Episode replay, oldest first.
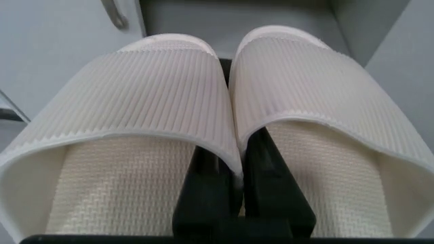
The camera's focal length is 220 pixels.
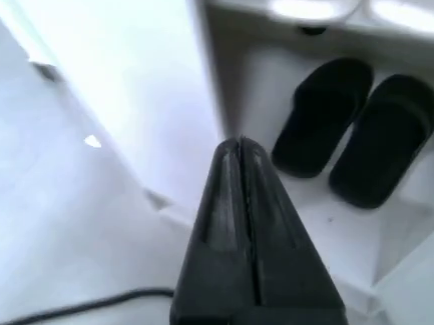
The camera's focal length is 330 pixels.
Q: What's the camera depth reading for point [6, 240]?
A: 805 mm
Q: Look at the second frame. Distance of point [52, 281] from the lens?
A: 725 mm
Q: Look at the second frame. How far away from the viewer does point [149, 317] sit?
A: 657 mm
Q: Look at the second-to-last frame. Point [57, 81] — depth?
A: 368 mm
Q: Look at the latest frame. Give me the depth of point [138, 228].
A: 769 mm
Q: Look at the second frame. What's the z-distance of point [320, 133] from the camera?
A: 393 mm
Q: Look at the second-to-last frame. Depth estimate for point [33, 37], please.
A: 308 mm
